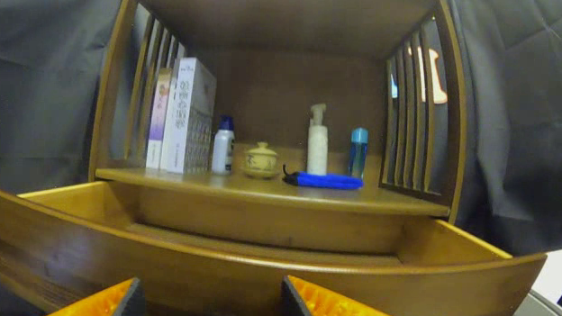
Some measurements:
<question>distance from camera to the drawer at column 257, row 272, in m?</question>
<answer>Depth: 0.155 metres.</answer>
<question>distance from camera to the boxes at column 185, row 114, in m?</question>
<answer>0.509 metres from the camera.</answer>
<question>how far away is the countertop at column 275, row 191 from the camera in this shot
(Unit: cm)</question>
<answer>Estimated at 41.3 centimetres.</answer>
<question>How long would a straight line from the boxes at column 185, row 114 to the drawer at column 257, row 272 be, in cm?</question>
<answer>Around 42.2 centimetres.</answer>
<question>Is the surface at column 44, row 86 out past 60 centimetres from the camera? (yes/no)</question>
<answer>Yes.</answer>
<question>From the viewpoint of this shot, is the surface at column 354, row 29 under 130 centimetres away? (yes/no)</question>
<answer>Yes.</answer>
